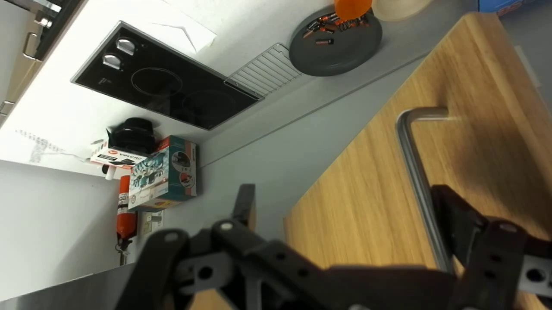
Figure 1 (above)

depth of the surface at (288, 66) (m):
0.96
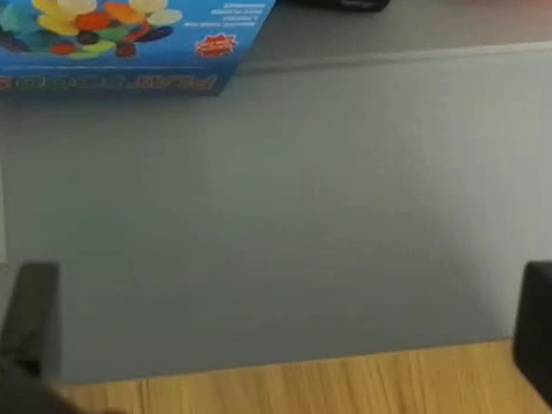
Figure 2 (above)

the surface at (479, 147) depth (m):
0.97
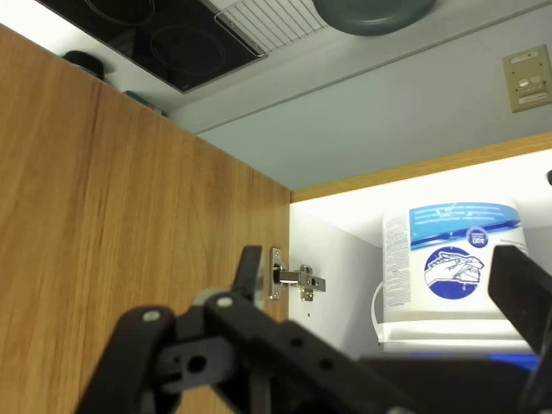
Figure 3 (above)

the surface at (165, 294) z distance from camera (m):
0.34
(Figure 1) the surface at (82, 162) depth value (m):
1.37
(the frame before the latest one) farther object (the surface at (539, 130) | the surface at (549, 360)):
surface at (539, 130)
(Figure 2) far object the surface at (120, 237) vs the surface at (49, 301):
surface at (120, 237)
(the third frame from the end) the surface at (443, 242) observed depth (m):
0.14
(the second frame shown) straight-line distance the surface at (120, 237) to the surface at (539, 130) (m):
0.48
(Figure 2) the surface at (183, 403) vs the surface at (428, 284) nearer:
surface at (183, 403)
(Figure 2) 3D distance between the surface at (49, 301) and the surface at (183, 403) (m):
0.28
